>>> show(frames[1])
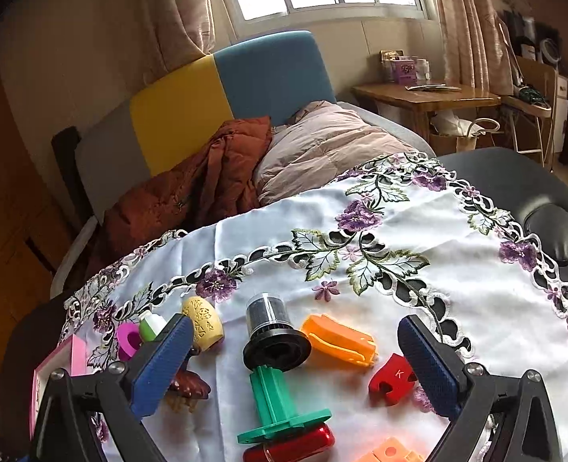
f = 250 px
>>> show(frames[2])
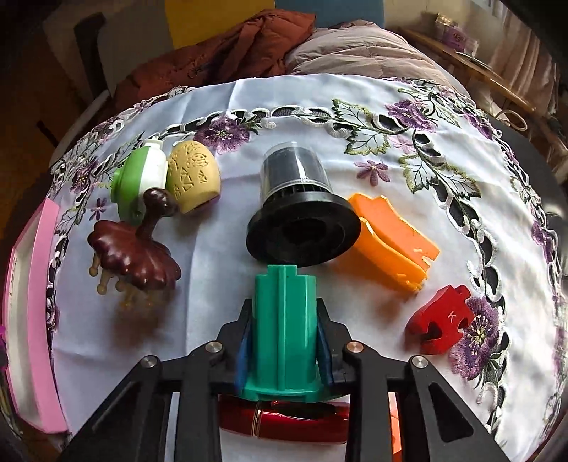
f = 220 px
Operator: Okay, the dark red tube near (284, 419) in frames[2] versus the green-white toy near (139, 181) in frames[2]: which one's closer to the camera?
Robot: dark red tube
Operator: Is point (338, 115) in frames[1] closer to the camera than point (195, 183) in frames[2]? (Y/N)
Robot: N
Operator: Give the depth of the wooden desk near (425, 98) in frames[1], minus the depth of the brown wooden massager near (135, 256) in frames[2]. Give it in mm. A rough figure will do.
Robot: 547
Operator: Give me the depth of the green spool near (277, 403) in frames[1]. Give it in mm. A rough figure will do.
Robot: 147
